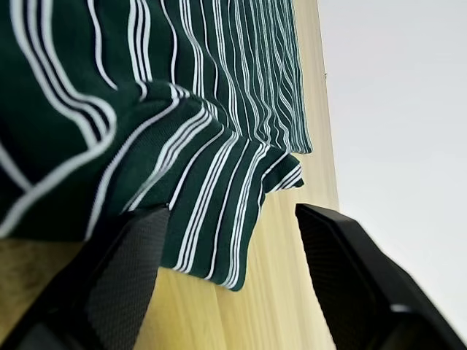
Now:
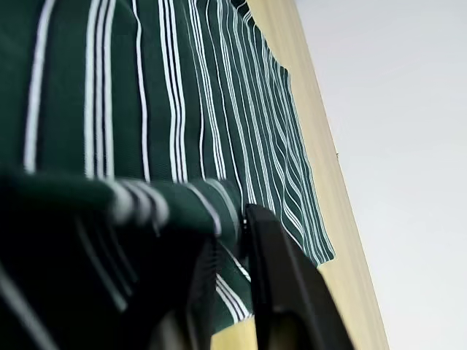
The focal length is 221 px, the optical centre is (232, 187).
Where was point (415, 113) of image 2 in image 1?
[404, 30]
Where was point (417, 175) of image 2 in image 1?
[394, 94]
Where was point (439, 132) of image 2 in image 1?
[421, 52]
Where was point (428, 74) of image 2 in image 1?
out of view
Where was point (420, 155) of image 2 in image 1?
[400, 74]
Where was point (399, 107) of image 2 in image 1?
[391, 23]
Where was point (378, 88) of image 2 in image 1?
[375, 0]
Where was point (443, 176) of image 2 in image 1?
[415, 95]
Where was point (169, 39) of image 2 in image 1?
out of view
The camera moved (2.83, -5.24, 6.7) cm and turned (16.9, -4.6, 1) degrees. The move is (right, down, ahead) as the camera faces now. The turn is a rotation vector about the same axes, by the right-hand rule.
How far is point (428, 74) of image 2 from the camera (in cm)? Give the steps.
Same point in image 1: out of view, so can't triangulate
Estimated depth ≈ 54.4 cm
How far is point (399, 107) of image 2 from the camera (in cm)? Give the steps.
Same point in image 1: (391, 23)
Lens distortion: small
With the camera's turn undone = (391, 23) rotated by (-16.9, 4.6, -1) degrees = (390, 100)
Disparity in x = 390 − 399 = -9 px, too small to triangulate
Estimated depth ≈ 57.7 cm
